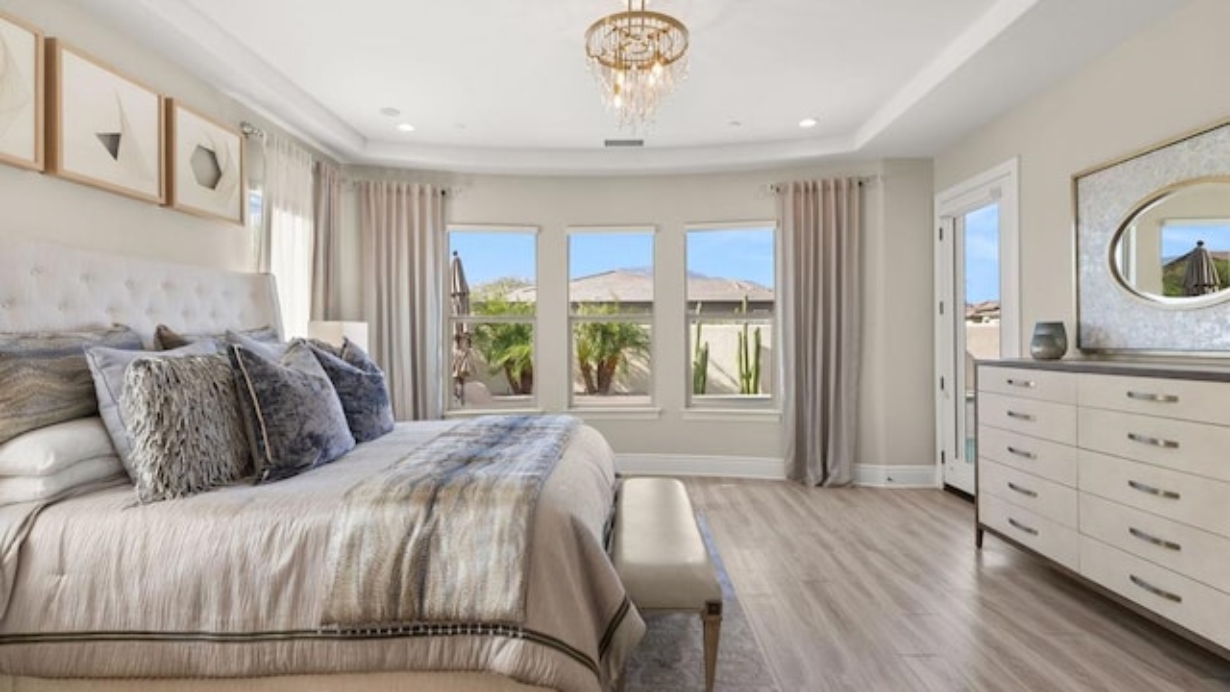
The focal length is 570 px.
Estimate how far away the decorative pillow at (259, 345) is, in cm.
231.2
